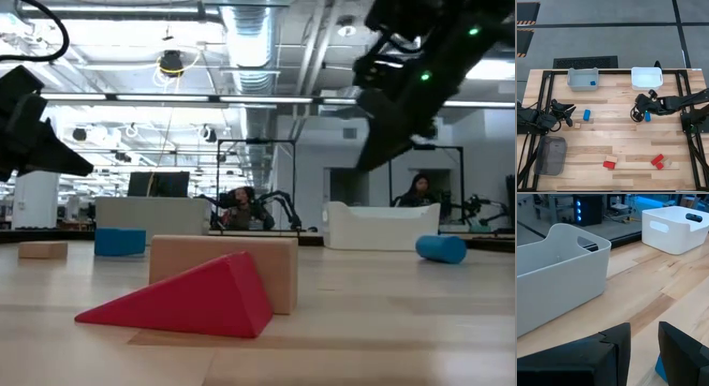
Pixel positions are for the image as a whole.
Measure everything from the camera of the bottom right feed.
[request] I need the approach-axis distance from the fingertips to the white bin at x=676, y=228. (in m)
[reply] 0.363m
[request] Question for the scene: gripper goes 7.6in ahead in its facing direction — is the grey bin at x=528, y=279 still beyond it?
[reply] no
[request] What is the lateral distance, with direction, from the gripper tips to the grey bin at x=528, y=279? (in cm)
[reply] 11.2cm left
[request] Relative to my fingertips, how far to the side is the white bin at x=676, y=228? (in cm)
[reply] 10.4cm right
